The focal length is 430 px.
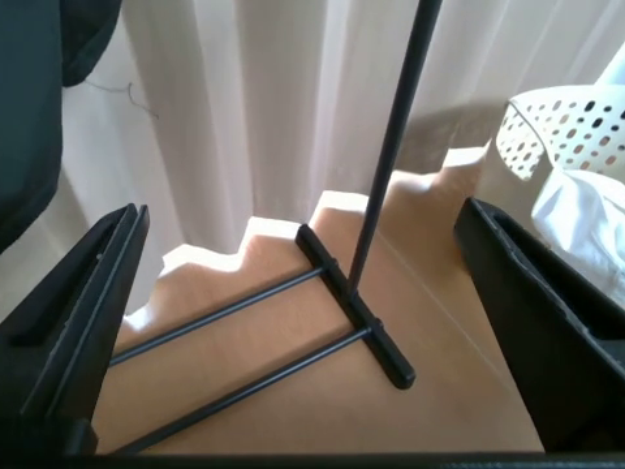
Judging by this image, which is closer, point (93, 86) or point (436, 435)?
point (93, 86)

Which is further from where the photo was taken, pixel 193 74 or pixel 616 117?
pixel 616 117

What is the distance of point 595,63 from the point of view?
1254mm

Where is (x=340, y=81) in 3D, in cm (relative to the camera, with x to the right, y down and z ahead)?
(5.2, -31.2, 88.1)

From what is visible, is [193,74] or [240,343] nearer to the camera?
[193,74]

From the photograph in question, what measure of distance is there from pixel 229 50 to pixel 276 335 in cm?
54.5

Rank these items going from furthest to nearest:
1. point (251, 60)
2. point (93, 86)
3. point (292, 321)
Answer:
point (292, 321) → point (251, 60) → point (93, 86)

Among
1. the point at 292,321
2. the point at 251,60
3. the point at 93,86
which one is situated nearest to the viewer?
the point at 93,86

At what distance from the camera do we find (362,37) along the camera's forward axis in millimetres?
814

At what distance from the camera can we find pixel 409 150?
44.03 inches

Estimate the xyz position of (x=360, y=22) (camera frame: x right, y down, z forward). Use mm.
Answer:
(83, -388, 793)

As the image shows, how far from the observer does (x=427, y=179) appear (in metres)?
1.237

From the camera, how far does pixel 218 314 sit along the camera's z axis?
34.81 inches

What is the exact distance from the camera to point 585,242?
2.112 ft

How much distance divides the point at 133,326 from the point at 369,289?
515 millimetres

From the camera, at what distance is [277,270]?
0.986 meters

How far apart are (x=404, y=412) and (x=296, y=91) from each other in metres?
0.615

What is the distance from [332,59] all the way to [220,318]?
560 mm

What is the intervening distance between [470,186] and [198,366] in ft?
2.835

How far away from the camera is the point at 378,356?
85.7 centimetres

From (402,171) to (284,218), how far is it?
1.229 ft

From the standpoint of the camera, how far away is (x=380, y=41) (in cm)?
82.0

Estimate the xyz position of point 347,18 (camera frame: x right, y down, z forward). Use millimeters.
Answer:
(59, -394, 790)
